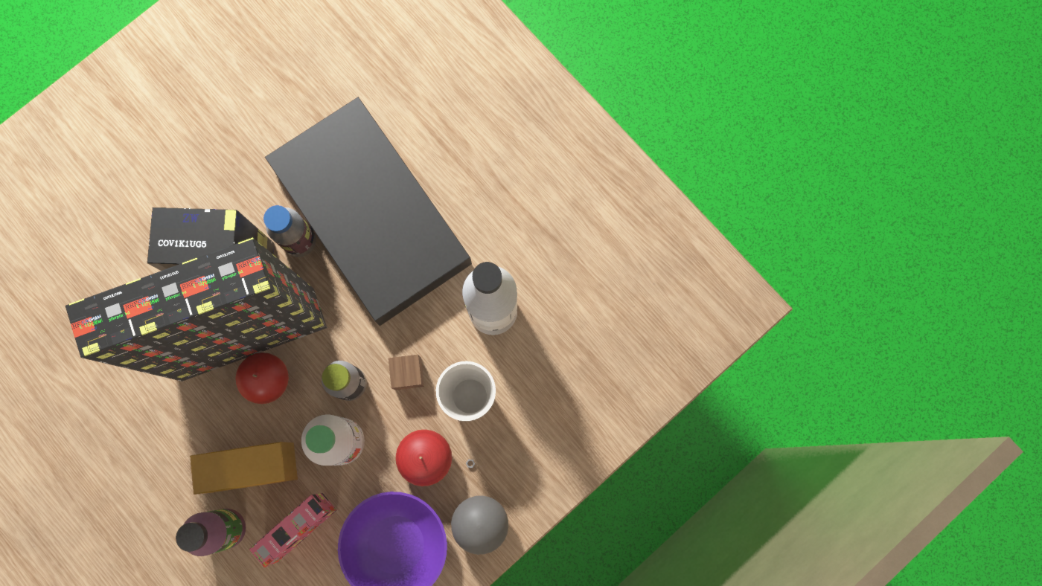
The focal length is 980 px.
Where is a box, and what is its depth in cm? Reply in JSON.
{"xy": [368, 211], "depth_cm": 119.1}
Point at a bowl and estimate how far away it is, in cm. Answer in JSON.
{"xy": [392, 542], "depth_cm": 116.3}
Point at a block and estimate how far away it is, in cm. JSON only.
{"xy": [406, 372], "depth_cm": 116.5}
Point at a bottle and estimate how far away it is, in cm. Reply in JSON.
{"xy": [344, 381], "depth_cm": 110.6}
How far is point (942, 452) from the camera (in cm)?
110.9
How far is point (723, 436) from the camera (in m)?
1.983
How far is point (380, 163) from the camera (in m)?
1.201
